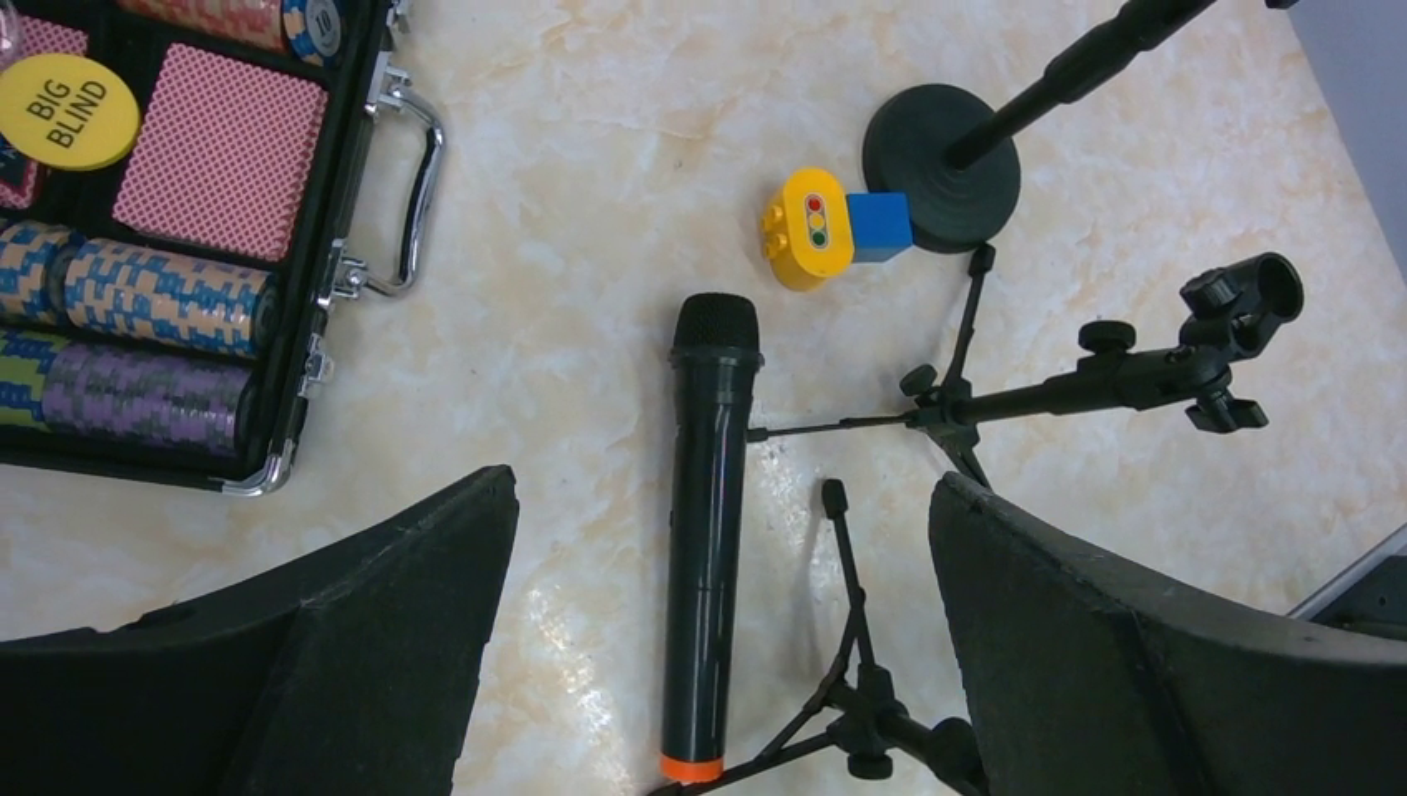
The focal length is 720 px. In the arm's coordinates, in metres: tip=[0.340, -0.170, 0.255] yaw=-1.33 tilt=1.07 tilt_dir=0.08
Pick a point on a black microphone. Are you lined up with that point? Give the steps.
Black microphone: at (715, 357)
Where the gripper would land if lowered vertically: (591, 514)
Error right in the picture ≈ 0.054 m
Error up in the picture ≈ 0.075 m
Picture right, in the arm's axes = (cos(yaw), sin(yaw)) = (cos(-1.33), sin(-1.33)) = (0.238, -0.971)
Picture up, in the arm's axes = (-sin(yaw), cos(yaw)) = (0.971, 0.238)
Move = error right * picture right + error up * picture up = 0.054 * (0.238, -0.971) + 0.075 * (0.971, 0.238) = (0.086, -0.035) m
Goal = tip + move = (0.340, -0.170) + (0.086, -0.035) = (0.426, -0.205) m
Length of the move = sqrt(0.086^2 + (-0.035)^2) = 0.093 m
Lined up (within 0.02 m)? 0.093 >= 0.02, so no
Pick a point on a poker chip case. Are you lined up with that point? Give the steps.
Poker chip case: at (198, 249)
Where the gripper would land if lowered vertically: (591, 514)
Error right in the picture ≈ -0.184 m
Error up in the picture ≈ 0.116 m
Picture right, in the arm's axes = (cos(yaw), sin(yaw)) = (cos(-1.33), sin(-1.33)) = (0.238, -0.971)
Picture up, in the arm's axes = (-sin(yaw), cos(yaw)) = (0.971, 0.238)
Move = error right * picture right + error up * picture up = -0.184 * (0.238, -0.971) + 0.116 * (0.971, 0.238) = (0.069, 0.206) m
Goal = tip + move = (0.340, -0.170) + (0.069, 0.206) = (0.409, 0.036) m
Length of the move = sqrt(0.069^2 + 0.206^2) = 0.217 m
Lined up (within 0.02 m)? 0.217 >= 0.02, so no
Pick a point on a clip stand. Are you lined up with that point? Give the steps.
Clip stand: at (871, 728)
Where the gripper would land if lowered vertically: (591, 514)
Error right in the picture ≈ 0.125 m
Error up in the picture ≈ -0.100 m
Picture right, in the arm's axes = (cos(yaw), sin(yaw)) = (cos(-1.33), sin(-1.33)) = (0.238, -0.971)
Picture up, in the arm's axes = (-sin(yaw), cos(yaw)) = (0.971, 0.238)
Move = error right * picture right + error up * picture up = 0.125 * (0.238, -0.971) + (-0.100) * (0.971, 0.238) = (-0.067, -0.145) m
Goal = tip + move = (0.340, -0.170) + (-0.067, -0.145) = (0.273, -0.315) m
Length of the move = sqrt((-0.067)^2 + (-0.145)^2) = 0.160 m
Lined up (within 0.02 m)? 0.160 >= 0.02, so no
